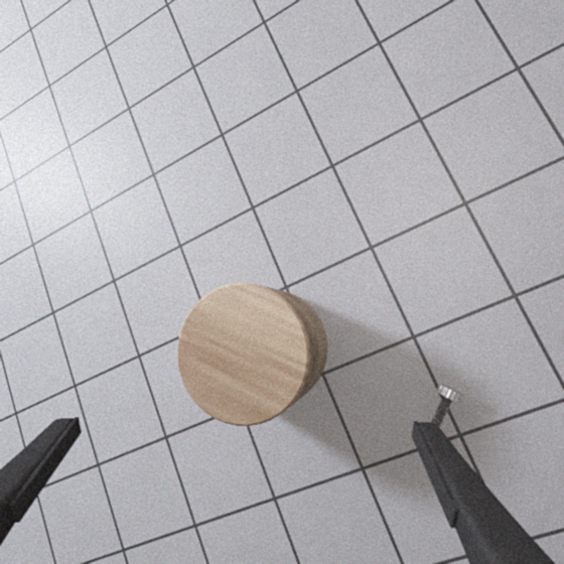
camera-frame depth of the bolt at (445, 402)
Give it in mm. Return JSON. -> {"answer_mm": 155}
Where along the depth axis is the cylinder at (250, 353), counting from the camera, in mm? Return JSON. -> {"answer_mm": 144}
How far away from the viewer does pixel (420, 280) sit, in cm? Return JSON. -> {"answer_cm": 16.7}
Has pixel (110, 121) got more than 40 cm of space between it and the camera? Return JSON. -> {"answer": false}
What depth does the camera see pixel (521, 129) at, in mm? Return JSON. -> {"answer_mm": 162}
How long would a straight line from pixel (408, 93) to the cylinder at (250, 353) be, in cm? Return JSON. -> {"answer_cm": 13.0}
